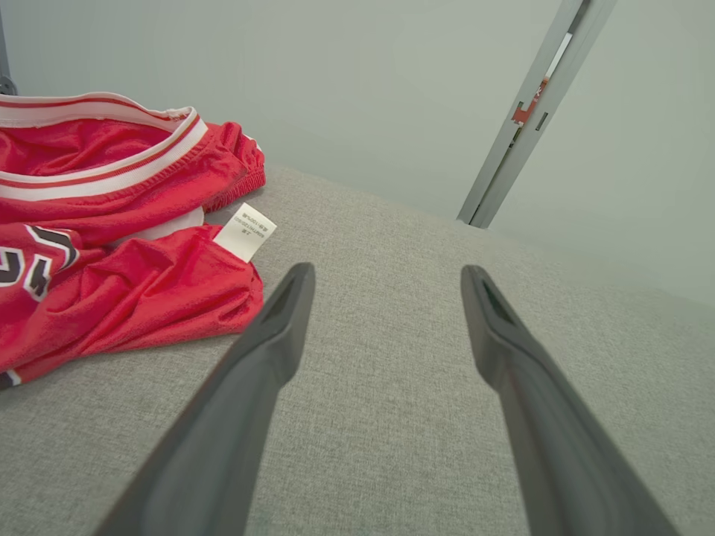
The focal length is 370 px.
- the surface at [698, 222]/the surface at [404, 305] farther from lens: surface at [698, 222]
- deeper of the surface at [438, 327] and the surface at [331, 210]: surface at [331, 210]
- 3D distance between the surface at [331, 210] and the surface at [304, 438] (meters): 0.247
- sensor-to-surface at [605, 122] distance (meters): 0.640
